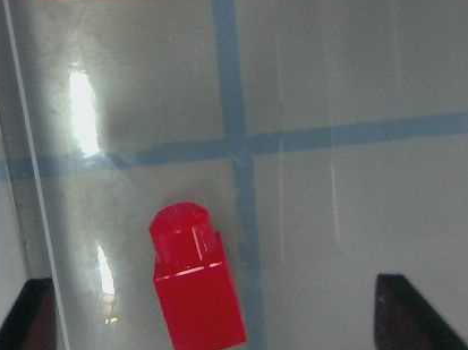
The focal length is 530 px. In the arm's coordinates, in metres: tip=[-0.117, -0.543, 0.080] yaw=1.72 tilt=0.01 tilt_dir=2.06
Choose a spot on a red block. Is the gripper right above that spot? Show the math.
Red block: at (192, 279)
Where the gripper would land: (200, 224)
Error right in the picture ≈ -0.005 m
Error up in the picture ≈ -0.018 m
Picture right, in the arm's axes = (cos(yaw), sin(yaw)) = (cos(1.72), sin(1.72)) = (-0.149, 0.989)
Picture up, in the arm's axes = (-sin(yaw), cos(yaw)) = (-0.989, -0.149)
Move = error right × picture right + error up × picture up = -0.005 × (-0.149, 0.989) + (-0.018) × (-0.989, -0.149) = (0.019, -0.002) m
Target = tip + move = (-0.117, -0.543) + (0.019, -0.002) = (-0.098, -0.545) m
Length of the move = √(0.019² + (-0.002)²) = 0.019 m
Lined up (within 0.02 m)? 0.019 < 0.02, so yes
